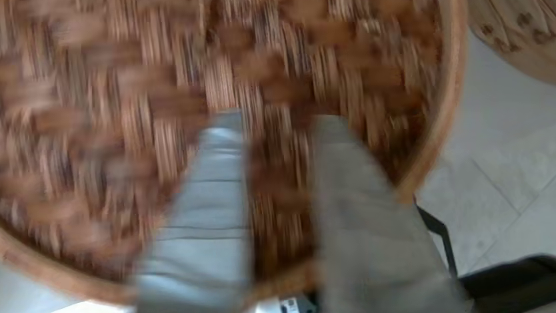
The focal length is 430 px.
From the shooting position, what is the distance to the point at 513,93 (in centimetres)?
35.2

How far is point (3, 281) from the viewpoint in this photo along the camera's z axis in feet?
0.91

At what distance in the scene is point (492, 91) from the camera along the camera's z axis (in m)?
0.35

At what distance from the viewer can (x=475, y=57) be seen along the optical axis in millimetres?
343

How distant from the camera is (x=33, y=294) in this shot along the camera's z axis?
0.28 metres

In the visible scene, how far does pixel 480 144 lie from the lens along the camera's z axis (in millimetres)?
352
